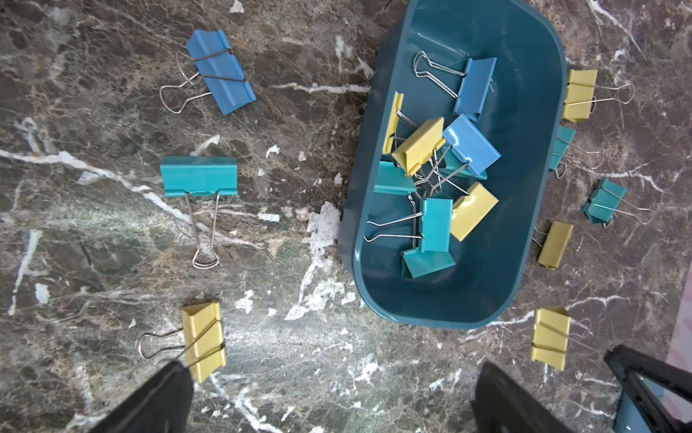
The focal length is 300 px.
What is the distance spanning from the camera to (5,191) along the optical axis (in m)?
0.177

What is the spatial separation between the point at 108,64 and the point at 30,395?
0.220 m

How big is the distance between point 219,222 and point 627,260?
21.45 inches

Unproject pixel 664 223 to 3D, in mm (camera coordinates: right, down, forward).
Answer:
(472, 9, 468)

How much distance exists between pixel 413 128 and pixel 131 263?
256 millimetres

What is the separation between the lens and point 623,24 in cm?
38.0

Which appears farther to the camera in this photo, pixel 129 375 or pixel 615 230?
pixel 615 230

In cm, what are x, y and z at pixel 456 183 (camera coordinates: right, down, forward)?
(10.8, -3.1, 30.1)

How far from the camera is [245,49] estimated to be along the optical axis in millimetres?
221

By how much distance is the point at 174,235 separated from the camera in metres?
0.218

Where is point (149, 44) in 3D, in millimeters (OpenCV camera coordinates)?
(-137, -112, 197)

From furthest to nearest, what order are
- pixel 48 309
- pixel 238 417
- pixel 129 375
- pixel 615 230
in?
pixel 615 230
pixel 238 417
pixel 129 375
pixel 48 309

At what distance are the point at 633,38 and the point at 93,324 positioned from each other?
2.100 ft

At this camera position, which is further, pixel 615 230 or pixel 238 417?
pixel 615 230

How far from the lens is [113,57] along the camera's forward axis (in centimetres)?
19.0

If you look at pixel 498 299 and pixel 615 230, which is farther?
pixel 615 230

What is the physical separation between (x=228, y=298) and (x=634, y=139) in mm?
535

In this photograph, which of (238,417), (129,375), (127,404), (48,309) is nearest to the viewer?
(127,404)

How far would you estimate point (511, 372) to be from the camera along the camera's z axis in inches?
14.97

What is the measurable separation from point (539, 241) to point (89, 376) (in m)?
0.456

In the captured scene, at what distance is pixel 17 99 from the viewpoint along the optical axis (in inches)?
6.83

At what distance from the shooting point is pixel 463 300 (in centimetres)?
28.3

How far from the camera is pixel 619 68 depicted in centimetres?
38.7
